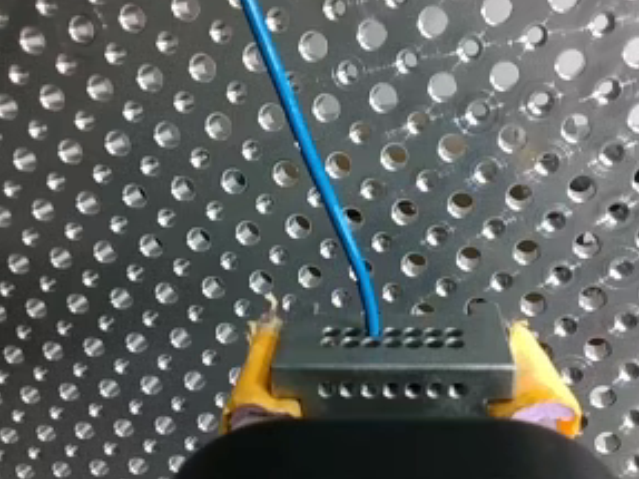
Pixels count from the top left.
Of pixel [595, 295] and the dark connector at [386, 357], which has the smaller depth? Going with the dark connector at [386, 357].
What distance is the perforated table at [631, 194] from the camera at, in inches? Estimated at 8.4 in.
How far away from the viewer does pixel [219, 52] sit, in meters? Its depth is about 0.233 m.
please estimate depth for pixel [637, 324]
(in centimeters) That's 22.6 cm.
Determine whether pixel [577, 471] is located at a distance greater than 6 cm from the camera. yes
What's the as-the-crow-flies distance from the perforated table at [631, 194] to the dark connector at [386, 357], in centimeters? It comes to 13.9 cm.
